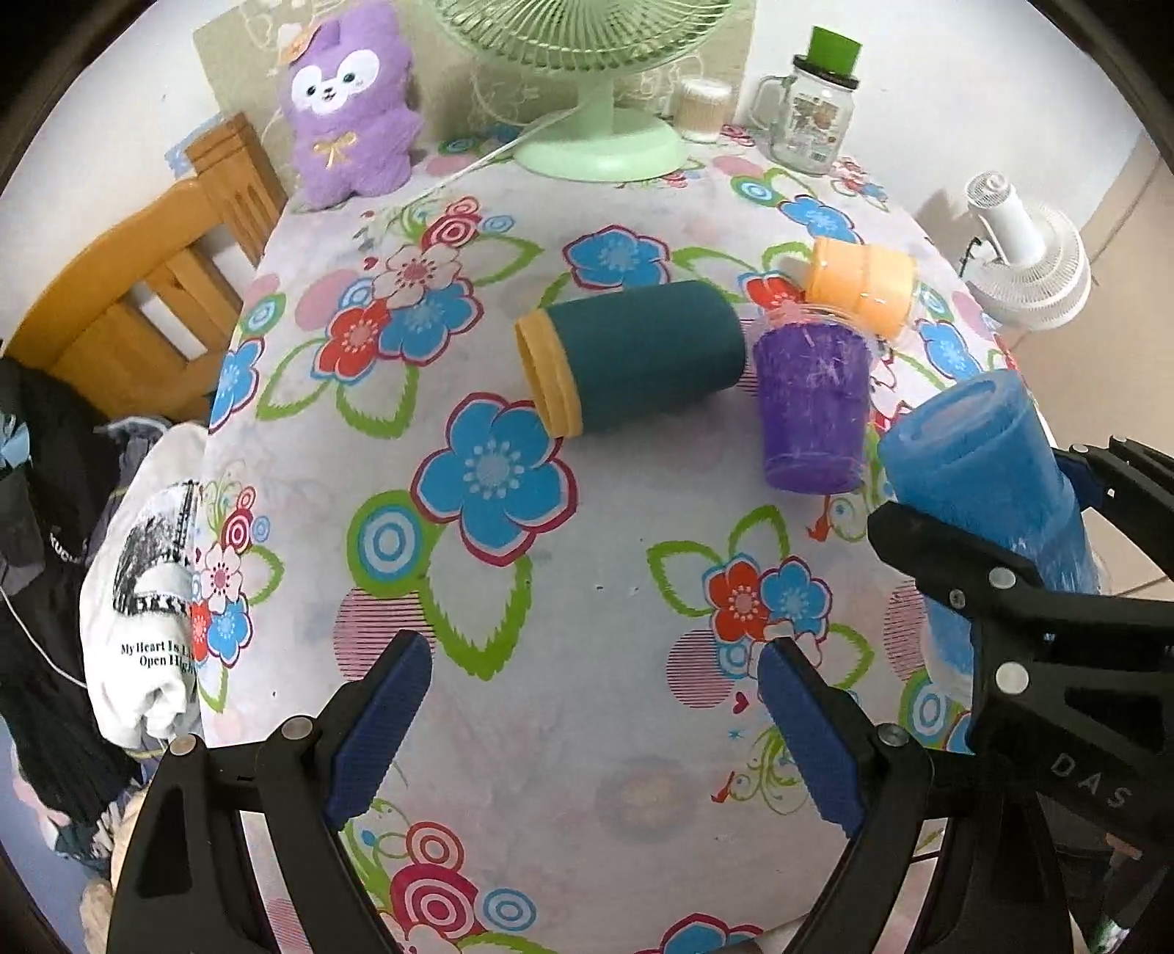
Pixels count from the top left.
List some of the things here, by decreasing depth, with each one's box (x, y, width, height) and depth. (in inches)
- orange plastic cup: [805, 238, 112, 102]; 8.8 in
- dark green cylinder: [547, 280, 199, 153]; 7.7 in
- purple plastic cup: [754, 306, 124, 189]; 7.3 in

